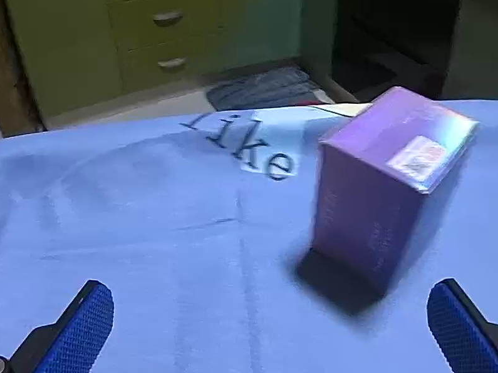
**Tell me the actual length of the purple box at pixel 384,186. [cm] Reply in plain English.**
Physically, the purple box at pixel 384,186 is about 10.3 cm in length.

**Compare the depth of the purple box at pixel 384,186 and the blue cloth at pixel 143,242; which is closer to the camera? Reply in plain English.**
Of the two, the purple box at pixel 384,186 and the blue cloth at pixel 143,242, the one nearest the camera is the purple box.

